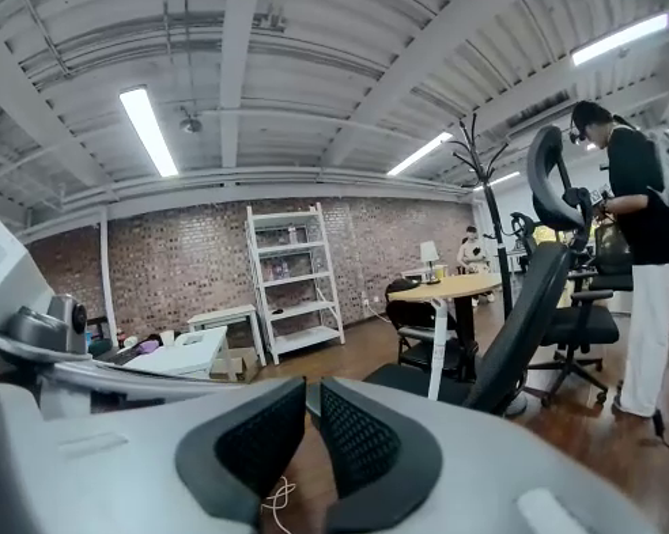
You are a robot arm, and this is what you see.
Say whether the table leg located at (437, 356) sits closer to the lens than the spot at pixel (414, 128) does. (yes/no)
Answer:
yes
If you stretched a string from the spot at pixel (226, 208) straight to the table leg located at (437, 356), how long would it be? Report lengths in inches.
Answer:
~127.2 in
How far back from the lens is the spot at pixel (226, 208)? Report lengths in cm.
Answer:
~280.4 cm
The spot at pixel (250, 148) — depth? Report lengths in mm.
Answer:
~2617 mm
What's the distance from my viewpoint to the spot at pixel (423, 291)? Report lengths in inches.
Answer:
~60.0 in
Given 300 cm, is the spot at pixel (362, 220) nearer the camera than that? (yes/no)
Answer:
no
